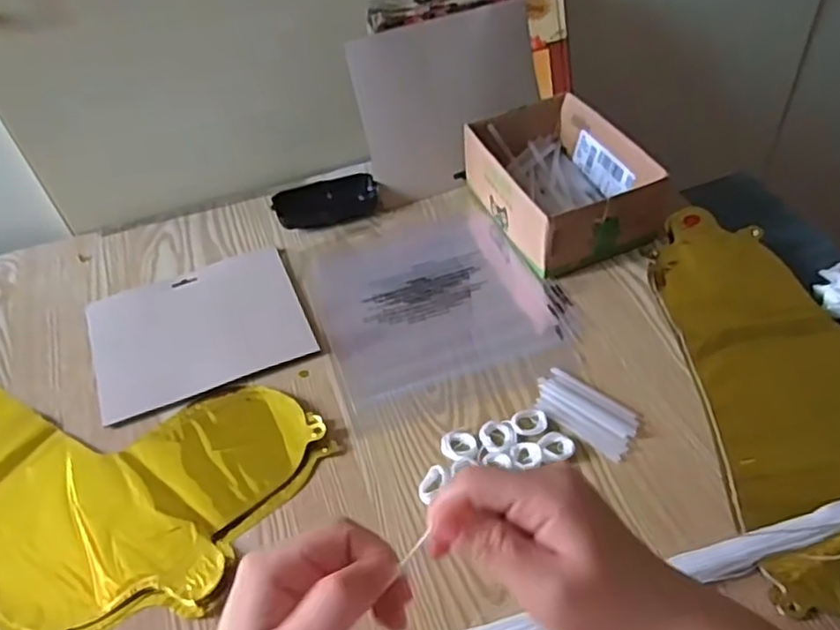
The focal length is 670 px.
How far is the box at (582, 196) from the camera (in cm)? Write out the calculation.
Endpoints: (486, 213), (647, 152)
True span ≈ 16.8 cm
Span in pixels = √((647 − 486)² + (213 − 152)²) = 172 px
Depth = focal length × true span / span in pixels = 670 × 16.8 / 172 = 65.4 cm
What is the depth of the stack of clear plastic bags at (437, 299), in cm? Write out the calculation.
Endpoints: (338, 368), (565, 295)
True span ≈ 22.6 cm
Span in pixels = √((565 − 338)² + (368 − 295)²) = 238 px
Depth = focal length × true span / span in pixels = 670 × 22.6 / 238 = 63.6 cm
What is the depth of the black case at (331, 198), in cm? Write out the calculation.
Endpoints: (276, 215), (377, 190)
True span ≈ 11.2 cm
Span in pixels = √((377 − 276)² + (215 − 190)²) = 104 px
Depth = focal length × true span / span in pixels = 670 × 11.2 / 104 = 72.2 cm
